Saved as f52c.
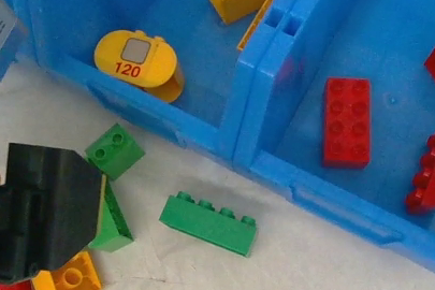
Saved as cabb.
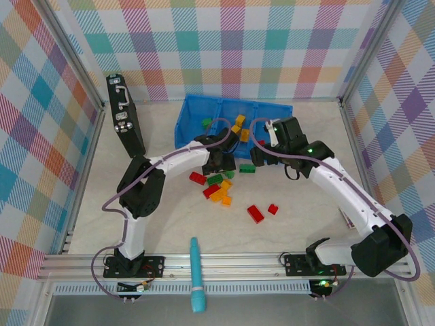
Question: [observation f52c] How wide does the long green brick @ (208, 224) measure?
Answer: 2.3 cm

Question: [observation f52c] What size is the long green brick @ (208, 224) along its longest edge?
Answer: 6.4 cm

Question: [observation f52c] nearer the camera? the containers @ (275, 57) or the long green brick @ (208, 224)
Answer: The containers

